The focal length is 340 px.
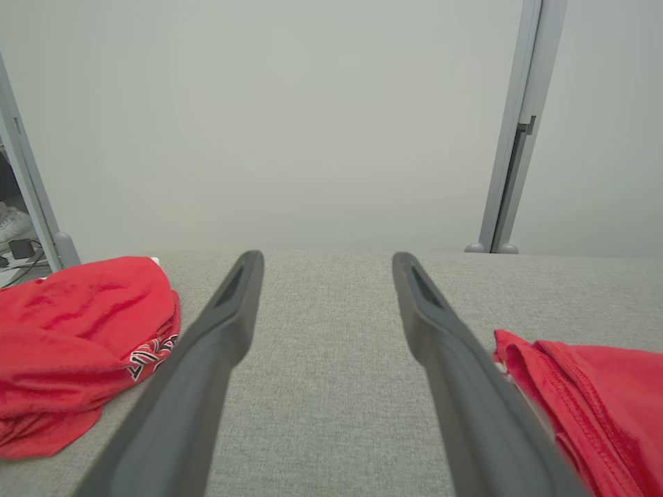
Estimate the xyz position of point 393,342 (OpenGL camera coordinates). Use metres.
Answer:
(0.051, -0.077, -0.279)

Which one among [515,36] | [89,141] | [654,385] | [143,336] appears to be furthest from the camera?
[89,141]

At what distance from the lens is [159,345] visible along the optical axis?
0.874 feet

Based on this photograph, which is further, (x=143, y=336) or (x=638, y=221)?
(x=638, y=221)

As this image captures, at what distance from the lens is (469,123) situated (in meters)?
0.612

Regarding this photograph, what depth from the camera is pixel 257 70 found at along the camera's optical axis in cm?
60.4

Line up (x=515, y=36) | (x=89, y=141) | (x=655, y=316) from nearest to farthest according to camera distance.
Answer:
(x=655, y=316)
(x=515, y=36)
(x=89, y=141)

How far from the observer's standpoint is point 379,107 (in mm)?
614

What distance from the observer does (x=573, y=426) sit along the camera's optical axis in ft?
0.548

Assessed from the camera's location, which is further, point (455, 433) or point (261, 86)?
point (261, 86)

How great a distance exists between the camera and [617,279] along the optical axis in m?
0.368

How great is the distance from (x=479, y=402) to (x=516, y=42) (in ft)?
2.218

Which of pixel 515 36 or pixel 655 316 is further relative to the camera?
pixel 515 36

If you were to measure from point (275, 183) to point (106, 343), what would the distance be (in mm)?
492

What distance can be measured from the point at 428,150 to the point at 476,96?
124 mm

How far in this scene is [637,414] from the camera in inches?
6.49

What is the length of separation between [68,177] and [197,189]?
0.987ft

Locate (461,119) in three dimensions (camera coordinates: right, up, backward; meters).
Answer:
(0.241, 0.239, -0.609)

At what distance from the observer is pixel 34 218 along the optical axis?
814 mm

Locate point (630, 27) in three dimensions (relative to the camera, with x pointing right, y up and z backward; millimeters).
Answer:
(496, 368, -513)

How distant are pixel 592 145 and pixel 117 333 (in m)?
0.787

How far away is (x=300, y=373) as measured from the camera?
255 millimetres

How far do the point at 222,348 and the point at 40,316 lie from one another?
0.286 metres
